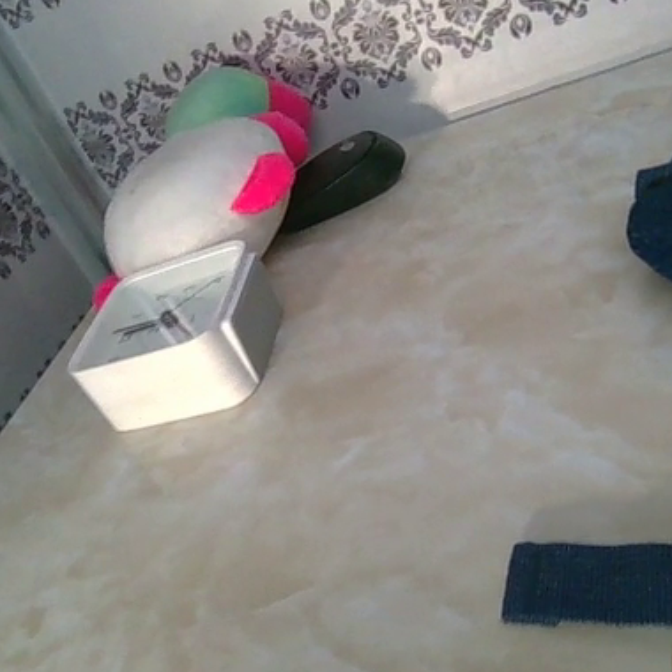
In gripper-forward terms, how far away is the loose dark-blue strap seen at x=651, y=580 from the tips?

65 mm

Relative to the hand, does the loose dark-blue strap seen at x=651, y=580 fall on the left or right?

right

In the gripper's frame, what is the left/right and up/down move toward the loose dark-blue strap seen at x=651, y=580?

82 mm right, then 51 mm down

